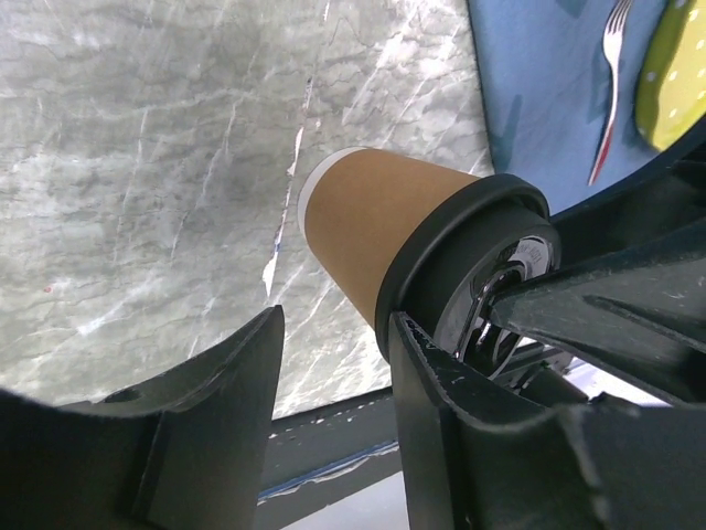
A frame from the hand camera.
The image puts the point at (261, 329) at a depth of 12.0 cm.
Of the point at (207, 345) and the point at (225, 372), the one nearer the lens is the point at (225, 372).
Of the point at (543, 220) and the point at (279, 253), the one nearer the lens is the point at (543, 220).
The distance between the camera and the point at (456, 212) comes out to 14.0 cm.
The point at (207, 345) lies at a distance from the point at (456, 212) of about 15.2 cm.
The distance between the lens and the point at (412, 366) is 9.6 cm.
